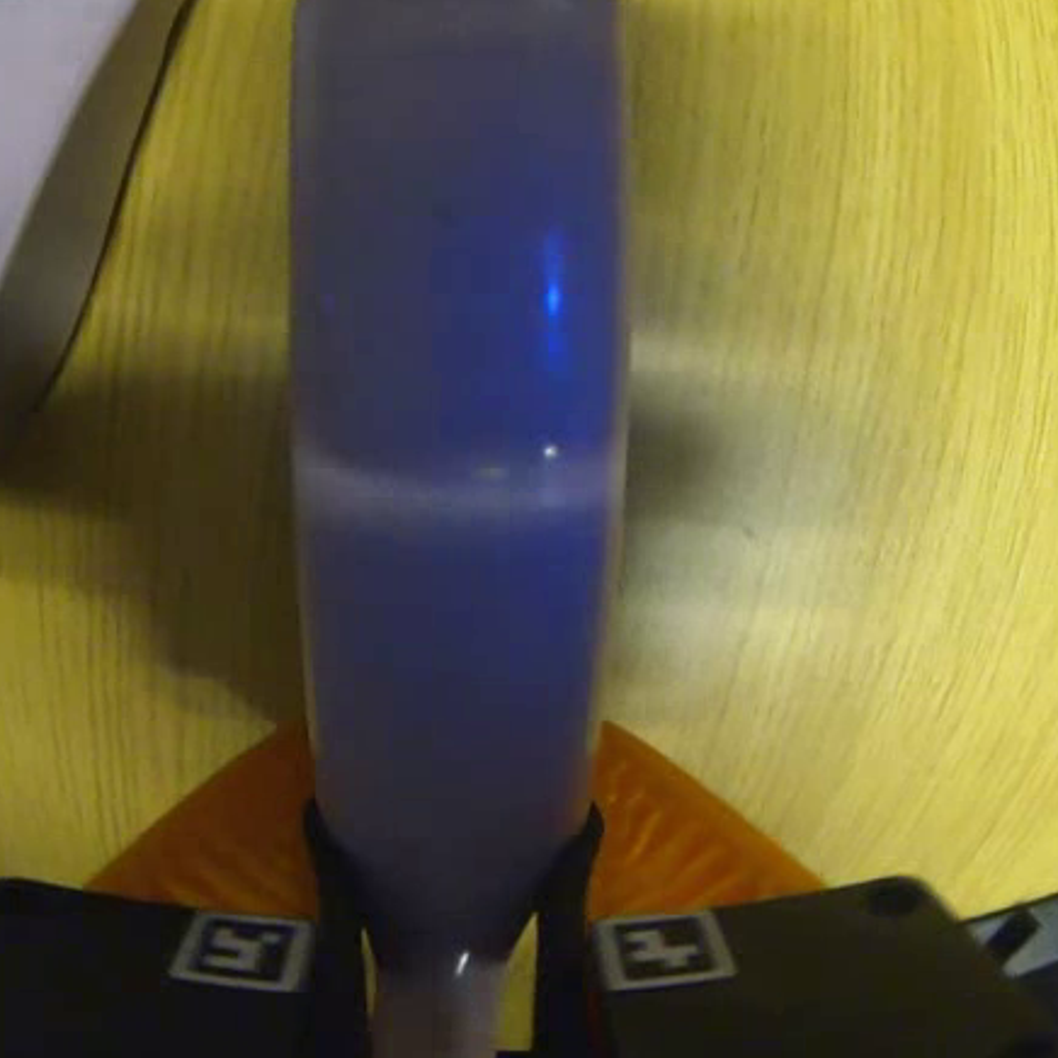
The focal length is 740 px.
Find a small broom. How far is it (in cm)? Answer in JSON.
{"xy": [457, 416], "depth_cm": 7.8}
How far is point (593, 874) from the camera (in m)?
0.09
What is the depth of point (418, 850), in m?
0.09
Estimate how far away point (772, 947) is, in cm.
6.1
